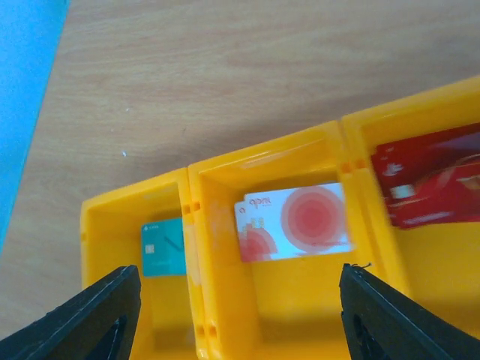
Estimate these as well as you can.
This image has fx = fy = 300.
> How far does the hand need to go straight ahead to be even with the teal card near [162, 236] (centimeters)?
About 17.3 cm along the axis.
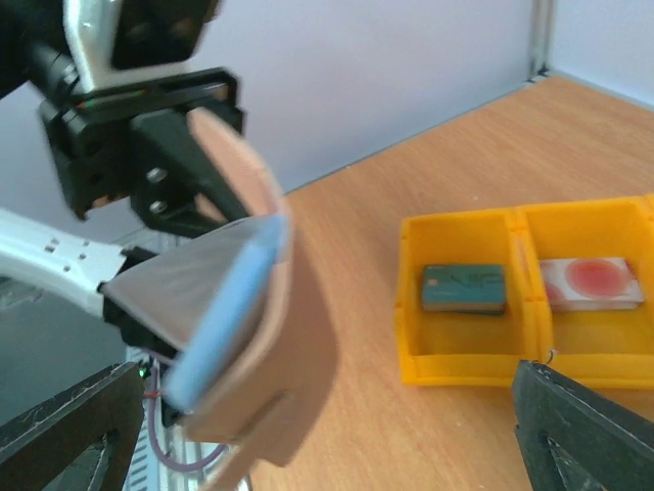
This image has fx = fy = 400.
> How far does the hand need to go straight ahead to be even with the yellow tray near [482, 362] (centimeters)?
About 20.5 cm along the axis.
